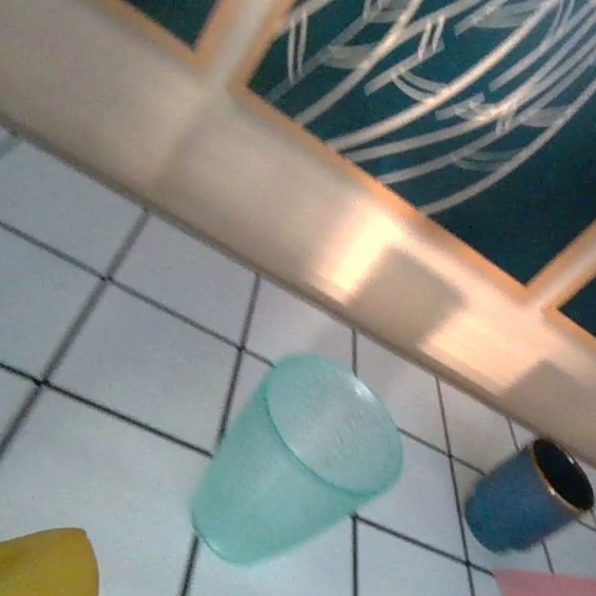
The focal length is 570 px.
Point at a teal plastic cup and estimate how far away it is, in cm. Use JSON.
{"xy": [290, 458], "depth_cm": 23.1}
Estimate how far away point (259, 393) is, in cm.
25.1
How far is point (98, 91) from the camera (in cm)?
42.3
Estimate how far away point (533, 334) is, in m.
0.579
